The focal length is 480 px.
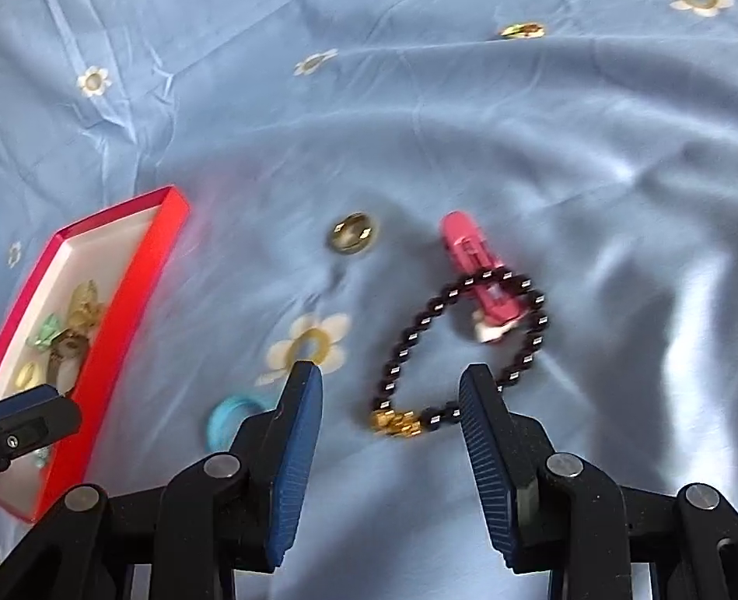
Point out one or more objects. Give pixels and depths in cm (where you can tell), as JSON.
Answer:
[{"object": "beaded bracelet", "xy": [452, 349]}, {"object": "sheet", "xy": [685, 185], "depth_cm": 15.9}]

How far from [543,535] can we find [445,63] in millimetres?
287

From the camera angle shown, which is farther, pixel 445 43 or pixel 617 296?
pixel 445 43

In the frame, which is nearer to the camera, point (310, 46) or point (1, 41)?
point (310, 46)

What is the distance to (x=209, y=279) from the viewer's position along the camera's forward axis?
11.81 inches

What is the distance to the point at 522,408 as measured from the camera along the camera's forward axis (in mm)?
150

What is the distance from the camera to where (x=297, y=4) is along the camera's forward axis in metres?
0.437

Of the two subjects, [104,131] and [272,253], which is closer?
[272,253]

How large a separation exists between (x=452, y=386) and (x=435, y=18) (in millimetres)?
315

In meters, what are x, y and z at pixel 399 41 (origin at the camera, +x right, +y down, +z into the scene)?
(0.024, -0.212, 0.354)

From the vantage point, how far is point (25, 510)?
258 millimetres

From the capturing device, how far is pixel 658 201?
0.163 meters

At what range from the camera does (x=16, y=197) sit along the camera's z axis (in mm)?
603

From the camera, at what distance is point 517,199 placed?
0.205 metres

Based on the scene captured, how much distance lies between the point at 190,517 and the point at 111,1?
0.651 metres

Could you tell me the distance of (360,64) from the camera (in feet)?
1.124

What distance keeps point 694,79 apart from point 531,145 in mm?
91

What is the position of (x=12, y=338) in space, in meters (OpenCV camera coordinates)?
(-0.363, 0.050, 0.388)
